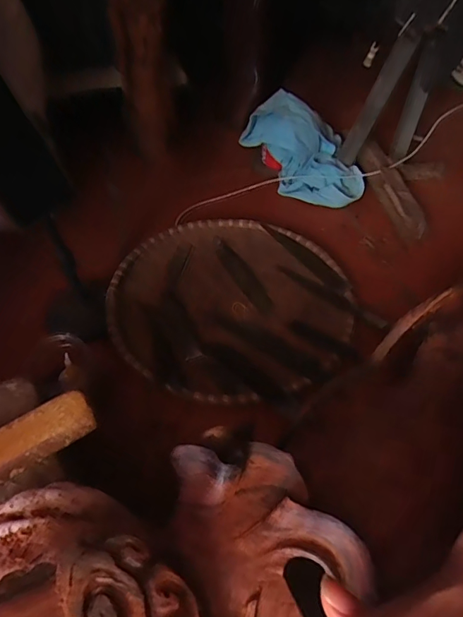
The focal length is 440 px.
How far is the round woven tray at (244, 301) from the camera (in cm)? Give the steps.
Edge pixels: (105, 302), (353, 302)
Actual span ~ 35.7 cm
Span in pixels = 353 - 105 = 248 px
Depth = focal length * actual span / span in pixels = 440 * 35.7 / 248 = 63.3 cm
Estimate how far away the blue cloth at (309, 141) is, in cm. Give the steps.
Edge pixels: (262, 104), (342, 208)
Actual span ~ 24.3 cm
Span in pixels = sqrt((342 - 262)**2 + (208 - 104)**2) = 131 px
Depth = focal length * actual span / span in pixels = 440 * 24.3 / 131 = 81.6 cm
